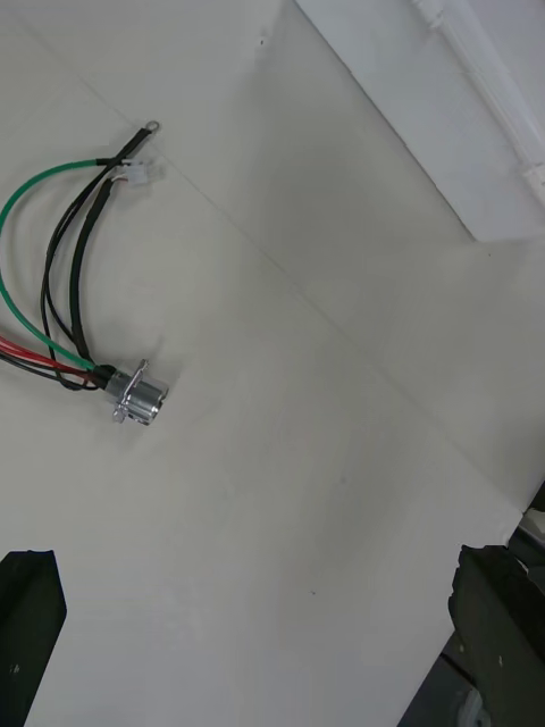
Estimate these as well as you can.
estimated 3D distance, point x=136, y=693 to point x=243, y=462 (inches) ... 7
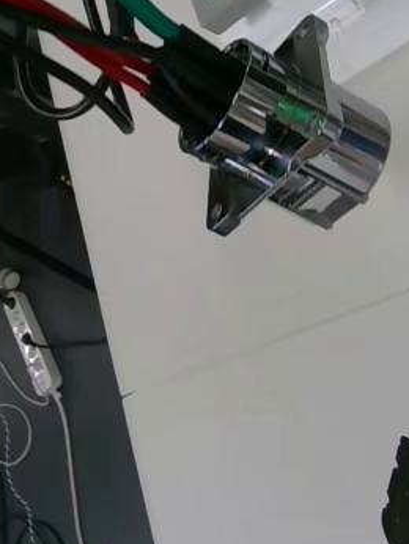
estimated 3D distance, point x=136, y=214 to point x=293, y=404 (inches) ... 8
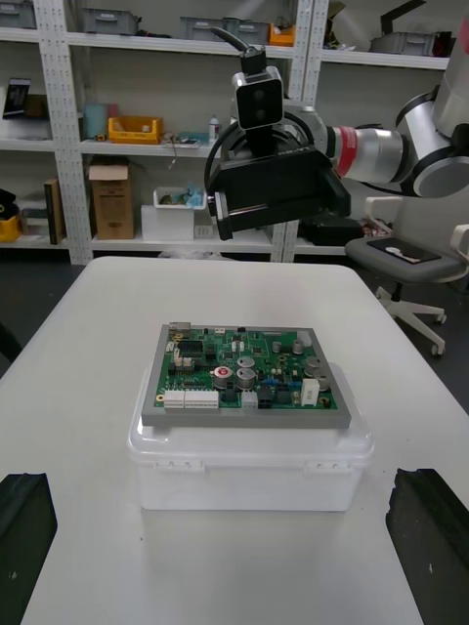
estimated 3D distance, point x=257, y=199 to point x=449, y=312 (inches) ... 93
